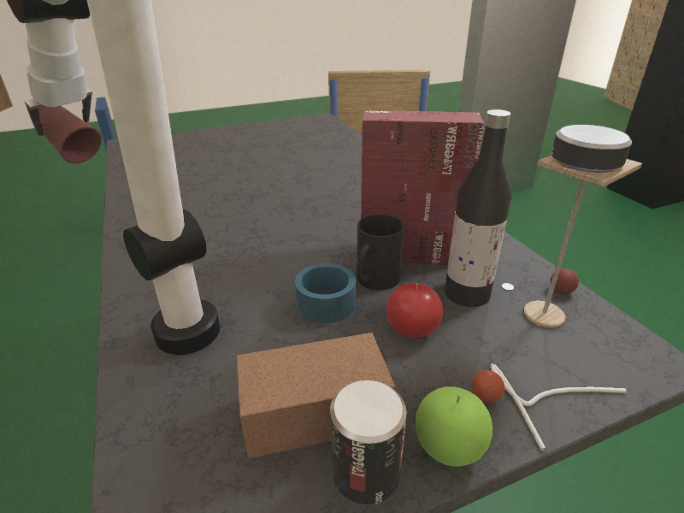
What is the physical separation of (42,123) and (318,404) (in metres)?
0.614

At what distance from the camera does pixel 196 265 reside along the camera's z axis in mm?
848

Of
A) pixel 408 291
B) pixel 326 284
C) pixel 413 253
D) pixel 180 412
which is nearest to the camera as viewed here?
pixel 180 412

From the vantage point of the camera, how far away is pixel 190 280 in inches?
24.54

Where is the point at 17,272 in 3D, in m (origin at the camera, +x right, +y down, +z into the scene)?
(-1.545, 0.075, 2.166)

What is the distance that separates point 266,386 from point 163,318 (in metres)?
0.231

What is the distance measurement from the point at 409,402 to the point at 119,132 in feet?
1.519

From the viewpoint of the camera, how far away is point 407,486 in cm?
48.5

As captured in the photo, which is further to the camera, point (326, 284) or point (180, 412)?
point (326, 284)

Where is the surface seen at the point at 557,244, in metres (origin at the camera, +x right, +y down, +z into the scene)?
(1.109, -0.064, 2.337)

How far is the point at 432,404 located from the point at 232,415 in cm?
24.8

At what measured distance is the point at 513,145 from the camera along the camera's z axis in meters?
2.684

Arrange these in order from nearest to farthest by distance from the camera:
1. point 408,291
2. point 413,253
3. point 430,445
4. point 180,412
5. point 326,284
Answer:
1. point 430,445
2. point 180,412
3. point 408,291
4. point 326,284
5. point 413,253

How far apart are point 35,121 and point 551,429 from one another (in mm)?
827

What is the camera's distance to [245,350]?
0.660m

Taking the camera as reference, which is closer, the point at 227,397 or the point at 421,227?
the point at 227,397

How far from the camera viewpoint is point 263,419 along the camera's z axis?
48.5 cm

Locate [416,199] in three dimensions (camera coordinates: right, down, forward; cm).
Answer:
(12.8, -9.7, 77.6)

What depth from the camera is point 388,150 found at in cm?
73.5

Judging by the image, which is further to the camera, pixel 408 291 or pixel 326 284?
pixel 326 284

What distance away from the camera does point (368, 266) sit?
0.759m

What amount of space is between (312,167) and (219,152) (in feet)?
1.018

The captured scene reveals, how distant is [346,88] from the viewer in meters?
1.899
